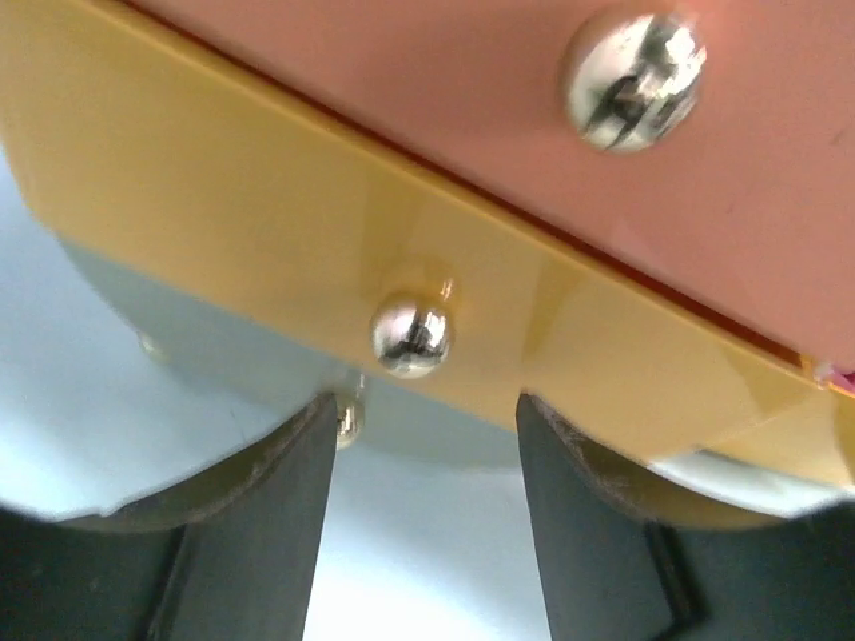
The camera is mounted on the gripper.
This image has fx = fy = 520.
* **the chrome knob @ (631, 86) lateral offset from jaws:** 3.6 cm right
* **remaining stroke from the fingertips to the chrome knob @ (631, 86):** 0.7 cm
